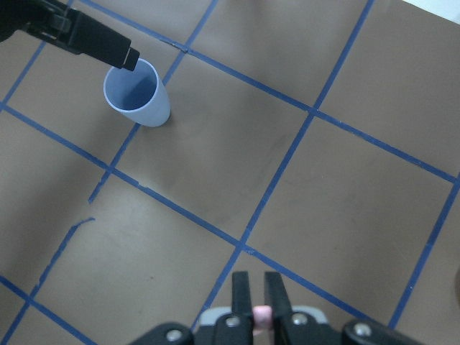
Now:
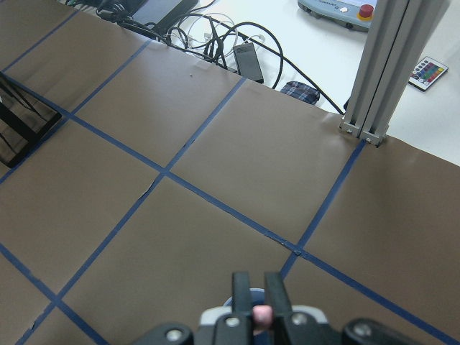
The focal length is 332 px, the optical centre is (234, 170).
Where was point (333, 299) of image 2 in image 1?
[210, 80]
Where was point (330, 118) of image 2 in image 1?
out of view
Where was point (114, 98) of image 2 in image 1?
out of view
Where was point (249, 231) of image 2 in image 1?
[147, 38]
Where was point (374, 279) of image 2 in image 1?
[242, 63]
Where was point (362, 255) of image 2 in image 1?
[235, 47]
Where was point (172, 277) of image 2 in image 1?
[88, 78]
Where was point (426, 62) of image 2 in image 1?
out of view
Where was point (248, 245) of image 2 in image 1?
[146, 48]
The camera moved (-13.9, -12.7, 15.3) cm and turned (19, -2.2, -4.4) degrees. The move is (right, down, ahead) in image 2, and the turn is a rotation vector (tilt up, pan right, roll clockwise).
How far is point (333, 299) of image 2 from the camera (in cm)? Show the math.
In image 1: (210, 80)
Lens distortion: small
With the camera's turn undone = (210, 80) rotated by (-19, 2.2, 4.4) degrees = (226, 191)
Disparity in y = 191 - 299 = -108 px
Pixels from centre = 191 - 170 = 21 px
Depth = (focal length * move down - pixels from centre * move ahead) / disparity = (332 * (-12.7) - 21 * 15.3) / (-108) = (-4216.4 - 321.3) / (-108) = -4537.7 / (-108) = 42.0 cm
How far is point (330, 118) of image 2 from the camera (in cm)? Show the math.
In image 1: out of view, so can't triangulate
Depth by eye ≈ 55.9 cm
